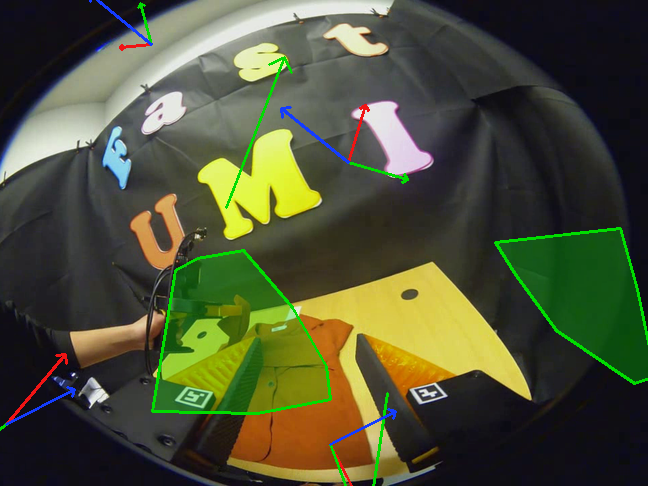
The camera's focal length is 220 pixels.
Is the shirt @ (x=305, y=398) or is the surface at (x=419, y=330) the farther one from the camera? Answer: The surface at (x=419, y=330)
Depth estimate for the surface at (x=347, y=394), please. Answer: 0.361 m
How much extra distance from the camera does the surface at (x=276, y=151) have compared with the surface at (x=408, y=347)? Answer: 0.174 m
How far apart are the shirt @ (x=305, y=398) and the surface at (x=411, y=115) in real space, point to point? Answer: 0.922 m
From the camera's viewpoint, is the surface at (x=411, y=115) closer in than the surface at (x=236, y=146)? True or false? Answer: True
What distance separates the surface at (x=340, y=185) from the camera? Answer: 0.627 m
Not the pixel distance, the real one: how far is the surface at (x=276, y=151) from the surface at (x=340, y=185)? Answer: 0.232 m
